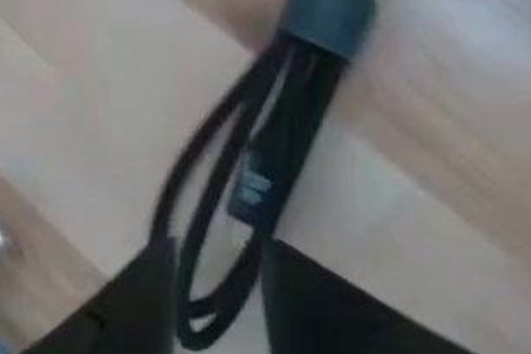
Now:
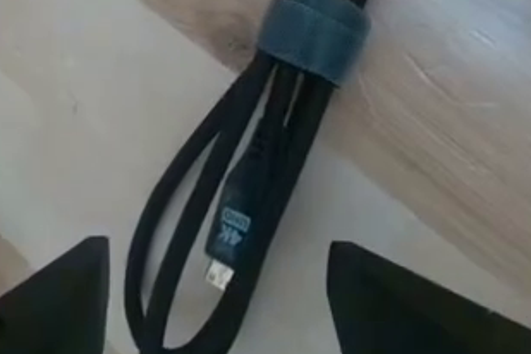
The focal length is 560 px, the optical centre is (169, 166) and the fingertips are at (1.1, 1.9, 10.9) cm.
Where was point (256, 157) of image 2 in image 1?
[276, 126]
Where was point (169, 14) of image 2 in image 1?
[194, 2]
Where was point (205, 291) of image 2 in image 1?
[226, 247]
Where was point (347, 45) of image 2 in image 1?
[359, 27]
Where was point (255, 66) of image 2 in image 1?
[276, 44]
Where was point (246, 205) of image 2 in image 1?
[266, 169]
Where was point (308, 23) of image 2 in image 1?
[325, 6]
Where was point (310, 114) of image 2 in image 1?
[323, 88]
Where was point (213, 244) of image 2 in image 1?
[235, 204]
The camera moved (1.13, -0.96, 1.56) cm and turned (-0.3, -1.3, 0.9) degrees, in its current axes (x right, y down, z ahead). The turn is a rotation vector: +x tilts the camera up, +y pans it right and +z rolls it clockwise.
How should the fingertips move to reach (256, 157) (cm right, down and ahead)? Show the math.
Same point in image 1: (276, 126)
Lens distortion: small
With the camera's turn undone = (276, 126) rotated by (0.3, 1.3, -0.9) degrees = (289, 121)
Shift in y = 121 - 157 = -36 px
Pixels from centre = 121 - 166 = -45 px
Depth = (focal length * move down - pixels from centre * move ahead) / shift = (560 * (-0.96) - (-45) * 1.56) / (-36) = (-537.6 - (-70.2)) / (-36) = -467.4 / (-36) = 13.0 cm
Right of the camera = (x - centre x) * depth / focal length = (256 - 169) * 13.0 / 560 = 2.0 cm
Down from the camera = (y - centre y) * depth / focal length = (157 - 166) * 13.0 / 560 = -0.2 cm
Offset = (right, down, depth) - fingertips = (2.0, -0.2, 13.0) - (1.1, 1.9, 10.9) = (0.9, -2.1, 2.1) cm
Between the fingers? no
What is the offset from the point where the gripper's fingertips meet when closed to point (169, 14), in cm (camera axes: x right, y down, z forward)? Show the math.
Same point in image 1: (194, 2)
Lens distortion: small
With the camera's turn undone = (194, 2) rotated by (0.3, 1.3, -0.9) degrees = (204, -2)
Shift in x = 204 - 169 = 35 px
Pixels from centre = 204 - 169 = 35 px
Depth = (focal length * move right - pixels from centre * move ahead) / shift = (560 * 1.13 - 35 * 1.56) / 35 = (632.8 - 54.6) / 35 = 578.2 / 35 = 16.5 cm
Right of the camera = (x - centre x) * depth / focal length = (169 - 169) * 16.5 / 560 = 0.0 cm
Down from the camera = (y - centre y) * depth / focal length = (14 - 166) * 16.5 / 560 = -4.5 cm
Offset = (right, down, depth) - fingertips = (0.0, -4.5, 16.5) - (1.1, 1.9, 10.9) = (-1.1, -6.4, 5.6) cm
Between the fingers? no
